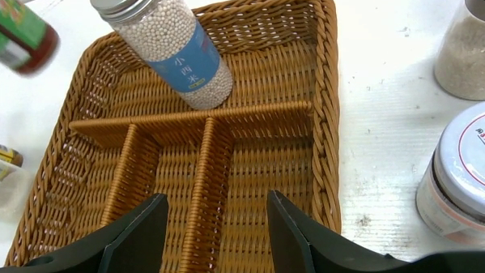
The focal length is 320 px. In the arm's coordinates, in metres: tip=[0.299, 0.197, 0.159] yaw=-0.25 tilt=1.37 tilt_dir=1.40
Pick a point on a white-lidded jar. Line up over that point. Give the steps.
White-lidded jar: pixel (451, 189)
Going straight down, the gripper lands at: (286, 251)
Offset right in the image ≈ 0.106 m
Offset up in the image ≈ 0.008 m
Image right, in the arm's axes = (cos(yaw), sin(yaw)) = (cos(-0.25), sin(-0.25)) = (0.969, -0.247)
Image up, in the arm's axes = (-sin(yaw), cos(yaw)) = (0.247, 0.969)
Move = offset right * image right + offset up * image up = 0.106 * (0.969, -0.247) + 0.008 * (0.247, 0.969) = (0.105, -0.018) m
Target = tip + move = (0.299, 0.197) + (0.105, -0.018) = (0.404, 0.179) m
Length of the move = sqrt(0.105^2 + (-0.018)^2) = 0.107 m
Already lined up (within 0.02 m)? 0.107 >= 0.02, so no
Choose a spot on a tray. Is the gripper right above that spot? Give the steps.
Tray: pixel (127, 142)
Going straight down, the gripper lands at: (286, 251)
Offset right in the image ≈ -0.125 m
Offset up in the image ≈ 0.100 m
Image right, in the arm's axes = (cos(yaw), sin(yaw)) = (cos(-0.25), sin(-0.25)) = (0.969, -0.247)
Image up, in the arm's axes = (-sin(yaw), cos(yaw)) = (0.247, 0.969)
Move = offset right * image right + offset up * image up = -0.125 * (0.969, -0.247) + 0.100 * (0.247, 0.969) = (-0.096, 0.128) m
Target = tip + move = (0.299, 0.197) + (-0.096, 0.128) = (0.203, 0.325) m
Length of the move = sqrt((-0.096)^2 + 0.128^2) = 0.160 m
Lined up (within 0.02 m)? 0.160 >= 0.02, so no
